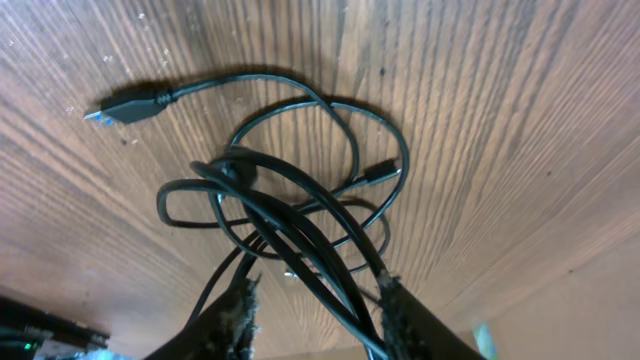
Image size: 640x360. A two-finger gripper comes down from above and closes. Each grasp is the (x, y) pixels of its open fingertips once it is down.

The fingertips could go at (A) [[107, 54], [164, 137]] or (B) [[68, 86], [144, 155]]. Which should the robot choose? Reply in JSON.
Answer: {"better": "A", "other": "slips"}

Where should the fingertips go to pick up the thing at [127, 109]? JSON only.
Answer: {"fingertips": [[106, 72], [158, 126]]}

